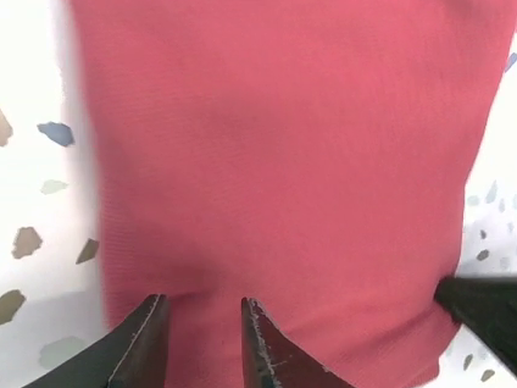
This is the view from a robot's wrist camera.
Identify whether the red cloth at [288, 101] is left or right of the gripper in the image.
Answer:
right
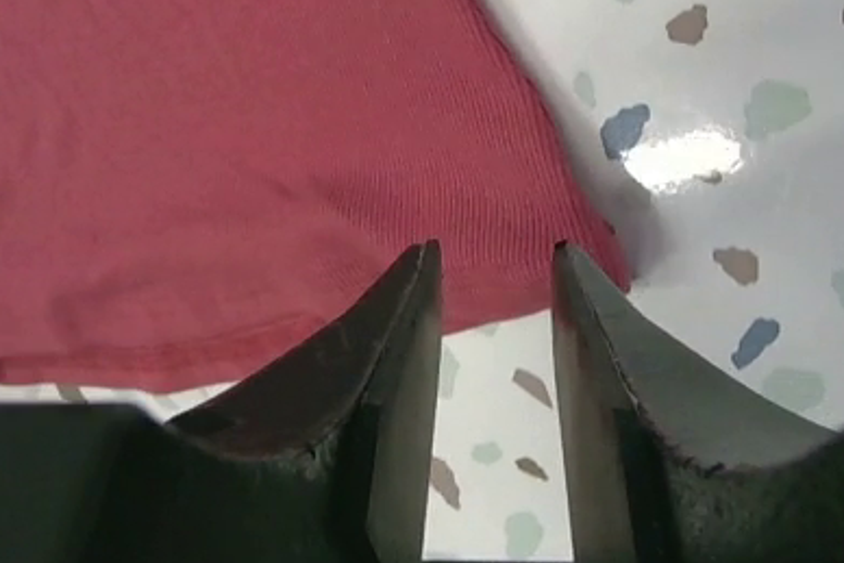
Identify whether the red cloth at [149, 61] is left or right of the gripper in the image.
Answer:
left
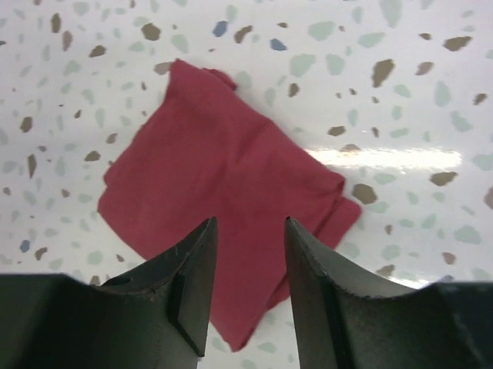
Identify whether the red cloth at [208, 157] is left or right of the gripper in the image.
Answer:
left
